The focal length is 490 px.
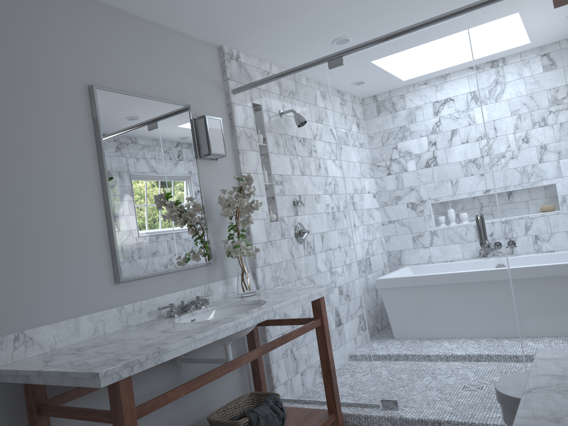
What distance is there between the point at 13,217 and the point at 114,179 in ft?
1.76

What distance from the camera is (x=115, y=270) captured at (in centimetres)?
238

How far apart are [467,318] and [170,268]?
12.7ft

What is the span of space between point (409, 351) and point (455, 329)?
23.1 inches

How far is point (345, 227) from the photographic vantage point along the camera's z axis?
21.5 feet

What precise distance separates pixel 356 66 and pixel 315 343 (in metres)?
4.06

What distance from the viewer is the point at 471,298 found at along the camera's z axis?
5.40 meters

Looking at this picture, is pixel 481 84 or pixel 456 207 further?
pixel 481 84

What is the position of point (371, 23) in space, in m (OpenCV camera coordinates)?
(0.60, -1.30, 3.37)

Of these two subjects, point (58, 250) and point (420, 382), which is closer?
point (58, 250)

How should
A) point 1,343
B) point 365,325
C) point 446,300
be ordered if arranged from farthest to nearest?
point 365,325 > point 446,300 > point 1,343

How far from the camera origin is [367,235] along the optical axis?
265 inches

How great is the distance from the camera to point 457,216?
6.56 meters

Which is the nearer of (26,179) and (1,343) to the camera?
(1,343)

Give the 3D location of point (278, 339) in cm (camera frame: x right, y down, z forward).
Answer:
(-3, 63, 243)

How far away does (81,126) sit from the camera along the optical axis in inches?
92.6

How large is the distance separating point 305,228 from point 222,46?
3.28 m

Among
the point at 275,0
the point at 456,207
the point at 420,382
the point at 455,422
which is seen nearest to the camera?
the point at 455,422

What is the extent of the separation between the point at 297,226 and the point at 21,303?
14.6 feet

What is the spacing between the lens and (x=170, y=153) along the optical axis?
279 cm

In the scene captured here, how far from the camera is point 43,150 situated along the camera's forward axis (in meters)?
2.17

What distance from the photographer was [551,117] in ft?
21.2

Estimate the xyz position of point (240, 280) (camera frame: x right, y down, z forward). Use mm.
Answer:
(-260, 405, 2934)
